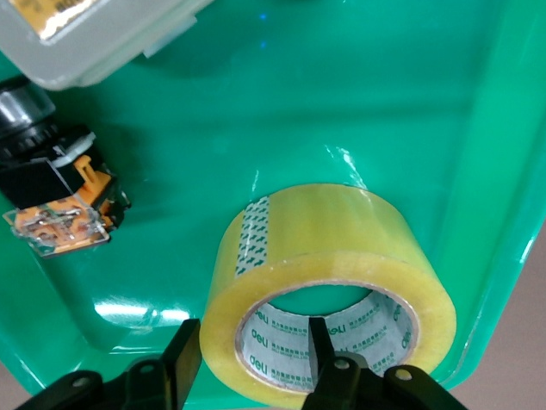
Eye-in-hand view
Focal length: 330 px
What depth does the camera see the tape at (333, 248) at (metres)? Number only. 0.120
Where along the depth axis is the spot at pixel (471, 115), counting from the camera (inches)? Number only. 5.4
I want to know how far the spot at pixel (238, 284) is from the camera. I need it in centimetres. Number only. 12.4
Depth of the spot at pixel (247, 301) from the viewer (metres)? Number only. 0.129
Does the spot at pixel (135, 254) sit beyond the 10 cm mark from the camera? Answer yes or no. Yes.
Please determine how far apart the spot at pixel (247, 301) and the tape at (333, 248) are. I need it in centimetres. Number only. 4.0
